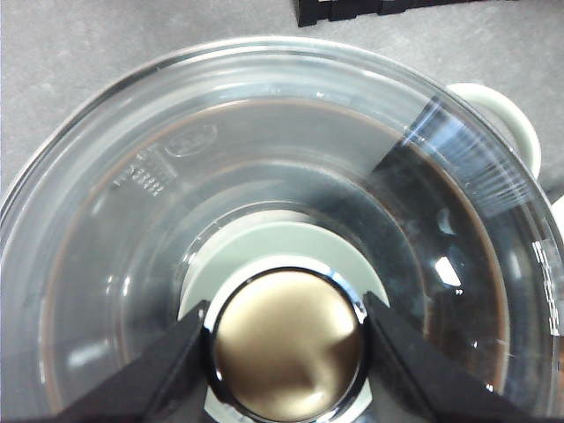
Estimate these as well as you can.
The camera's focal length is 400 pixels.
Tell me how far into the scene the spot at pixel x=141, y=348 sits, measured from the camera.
20.2 cm

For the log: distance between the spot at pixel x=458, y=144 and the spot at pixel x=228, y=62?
11.0 cm

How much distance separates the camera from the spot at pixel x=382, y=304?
12.1 cm

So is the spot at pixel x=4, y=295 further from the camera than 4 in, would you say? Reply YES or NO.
YES

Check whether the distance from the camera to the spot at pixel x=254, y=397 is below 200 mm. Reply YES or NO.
YES

